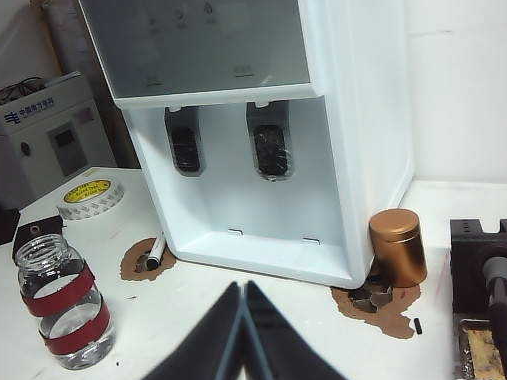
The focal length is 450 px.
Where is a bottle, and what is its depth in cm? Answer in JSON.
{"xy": [60, 294], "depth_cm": 41.1}
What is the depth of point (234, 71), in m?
0.395
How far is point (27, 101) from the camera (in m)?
1.603
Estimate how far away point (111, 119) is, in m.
1.951
